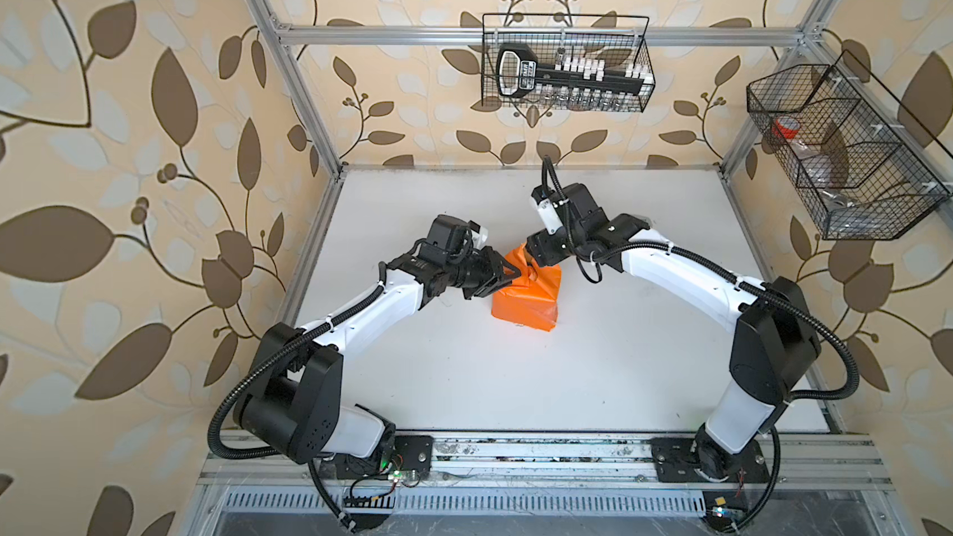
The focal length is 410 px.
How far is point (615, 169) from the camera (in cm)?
123.9
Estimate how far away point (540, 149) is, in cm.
121.4
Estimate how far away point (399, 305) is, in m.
0.565
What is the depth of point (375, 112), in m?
1.110
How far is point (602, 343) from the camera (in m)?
0.903
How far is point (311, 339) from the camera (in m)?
0.453
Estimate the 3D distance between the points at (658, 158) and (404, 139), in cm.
75.2
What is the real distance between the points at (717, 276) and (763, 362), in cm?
10.5
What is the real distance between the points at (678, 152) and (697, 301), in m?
0.799
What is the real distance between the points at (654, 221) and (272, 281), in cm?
96.1
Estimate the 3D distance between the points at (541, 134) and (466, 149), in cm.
22.5
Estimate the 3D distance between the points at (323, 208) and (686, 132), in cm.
106.2
